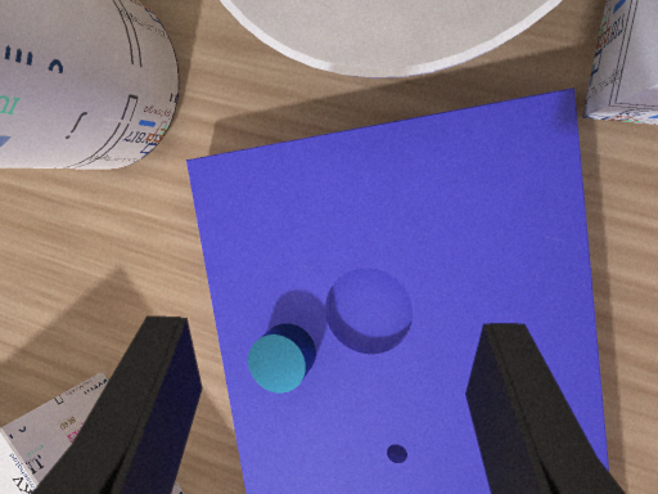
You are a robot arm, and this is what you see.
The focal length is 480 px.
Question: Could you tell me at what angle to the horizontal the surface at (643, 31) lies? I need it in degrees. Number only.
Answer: 90

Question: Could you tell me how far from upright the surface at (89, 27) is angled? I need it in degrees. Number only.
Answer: 0

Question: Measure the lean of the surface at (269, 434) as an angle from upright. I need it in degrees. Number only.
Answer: 90

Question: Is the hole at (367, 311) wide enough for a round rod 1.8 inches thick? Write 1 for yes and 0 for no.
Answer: 0

